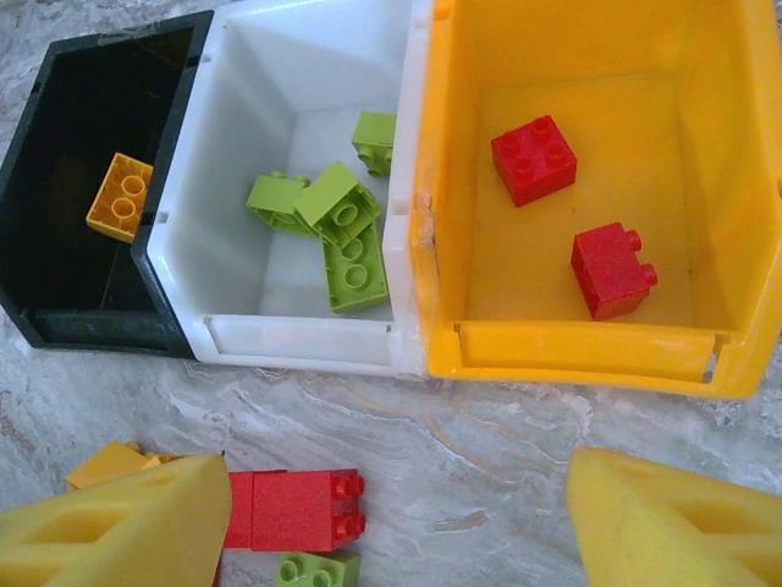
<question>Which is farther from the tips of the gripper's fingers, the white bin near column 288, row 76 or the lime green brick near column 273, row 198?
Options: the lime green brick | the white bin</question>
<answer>the white bin</answer>
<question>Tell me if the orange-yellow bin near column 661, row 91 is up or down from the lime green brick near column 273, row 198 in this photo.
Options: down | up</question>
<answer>up</answer>
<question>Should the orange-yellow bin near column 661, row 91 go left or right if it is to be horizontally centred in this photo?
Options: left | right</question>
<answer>left</answer>
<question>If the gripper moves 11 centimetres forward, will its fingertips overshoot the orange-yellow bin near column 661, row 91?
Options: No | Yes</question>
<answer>No</answer>
